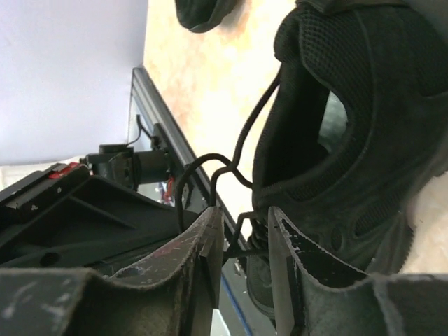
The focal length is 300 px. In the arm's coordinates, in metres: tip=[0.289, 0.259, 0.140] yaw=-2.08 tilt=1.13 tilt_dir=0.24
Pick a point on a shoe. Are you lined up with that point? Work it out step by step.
Shoe: pixel (419, 62)
Spot straight below the gripper: (388, 184)
Offset right in the picture ≈ 0.056 m
Offset up in the picture ≈ 0.068 m
Picture right, in the arm's axes = (cos(yaw), sin(yaw)) = (cos(-2.08), sin(-2.08)) = (-0.487, -0.873)
Picture up, in the arm's axes = (-sin(yaw), cos(yaw)) = (0.873, -0.487)
Move = offset right * picture right + offset up * picture up = 0.056 * (-0.487, -0.873) + 0.068 * (0.873, -0.487) = (0.032, -0.082) m
Goal = tip + move = (0.289, 0.259) + (0.032, -0.082) = (0.321, 0.177) m
Distance to move = sqrt(0.032^2 + (-0.082)^2) = 0.088 m
Lined up (within 0.02 m)? 0.088 >= 0.02, so no
